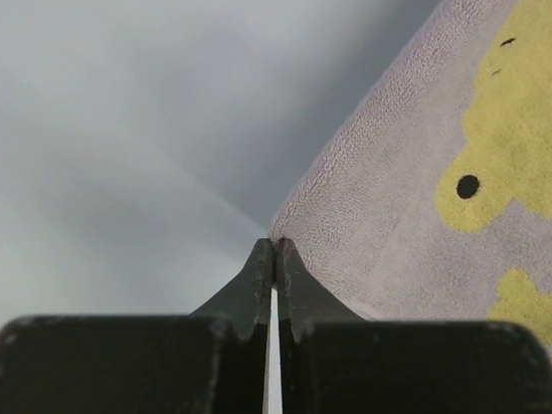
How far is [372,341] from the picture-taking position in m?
0.033

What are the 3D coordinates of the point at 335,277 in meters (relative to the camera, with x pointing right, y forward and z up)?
(0.032, 0.217, -0.038)

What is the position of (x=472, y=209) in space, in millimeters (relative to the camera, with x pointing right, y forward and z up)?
(116, 230, -1)

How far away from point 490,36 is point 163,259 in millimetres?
221

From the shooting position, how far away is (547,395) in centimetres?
3.0

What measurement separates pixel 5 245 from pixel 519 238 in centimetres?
31.9

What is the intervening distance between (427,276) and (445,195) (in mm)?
49

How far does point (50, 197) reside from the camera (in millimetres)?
242

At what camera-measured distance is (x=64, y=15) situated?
230mm

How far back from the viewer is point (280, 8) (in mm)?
224

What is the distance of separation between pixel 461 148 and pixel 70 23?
0.240m

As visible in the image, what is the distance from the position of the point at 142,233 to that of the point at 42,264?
2.71 inches

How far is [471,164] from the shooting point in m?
0.223

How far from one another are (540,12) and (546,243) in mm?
131

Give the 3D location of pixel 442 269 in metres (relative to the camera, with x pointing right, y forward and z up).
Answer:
(0.099, 0.233, -0.037)

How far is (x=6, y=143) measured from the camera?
0.239 metres

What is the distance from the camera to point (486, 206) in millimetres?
230

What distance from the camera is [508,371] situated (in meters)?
0.031
